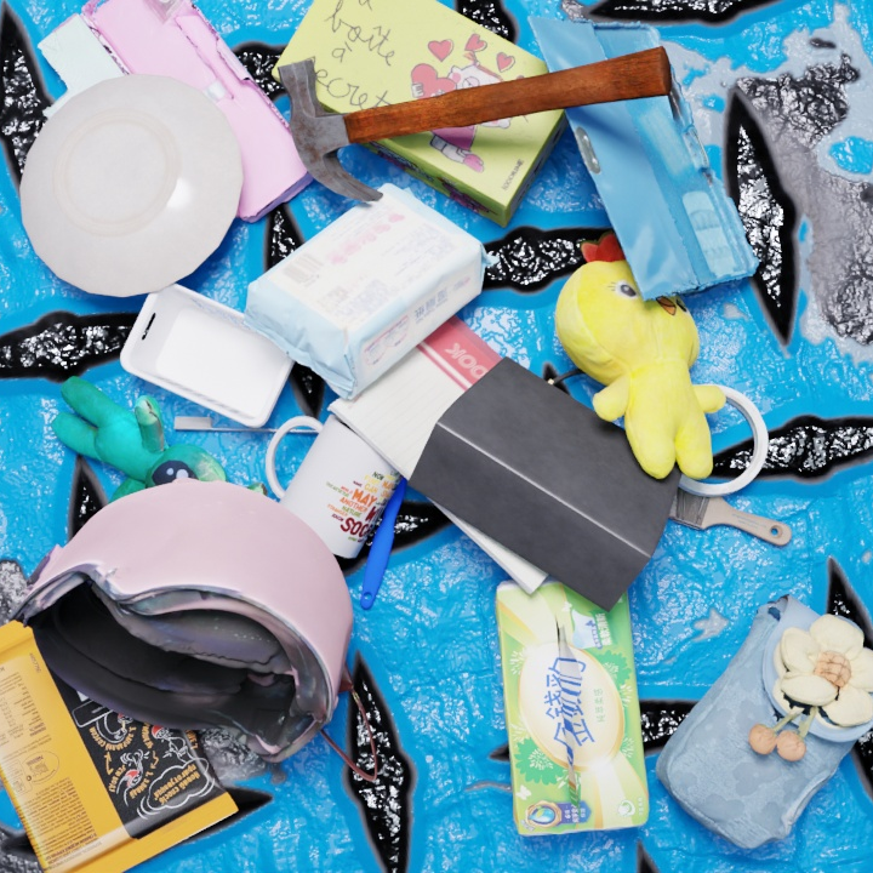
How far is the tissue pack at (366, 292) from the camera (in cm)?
87.4
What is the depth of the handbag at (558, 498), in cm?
86.0
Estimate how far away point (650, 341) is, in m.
0.823
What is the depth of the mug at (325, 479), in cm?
88.7
